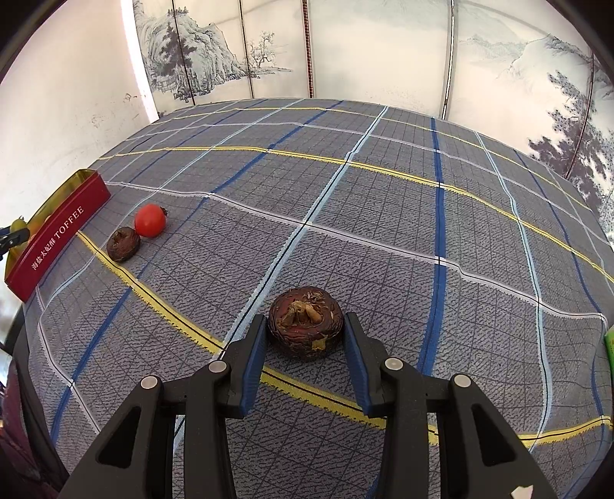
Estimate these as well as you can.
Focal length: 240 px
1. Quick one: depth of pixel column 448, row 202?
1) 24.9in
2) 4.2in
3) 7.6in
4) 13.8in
3
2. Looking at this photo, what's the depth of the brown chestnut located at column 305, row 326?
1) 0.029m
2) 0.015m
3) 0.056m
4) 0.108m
4
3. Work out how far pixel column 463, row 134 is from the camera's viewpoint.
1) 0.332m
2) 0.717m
1
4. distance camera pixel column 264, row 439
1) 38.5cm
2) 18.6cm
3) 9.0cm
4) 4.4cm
3
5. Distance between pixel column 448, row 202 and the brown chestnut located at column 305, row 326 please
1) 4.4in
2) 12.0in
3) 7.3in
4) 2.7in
3
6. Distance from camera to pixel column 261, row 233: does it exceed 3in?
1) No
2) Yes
2
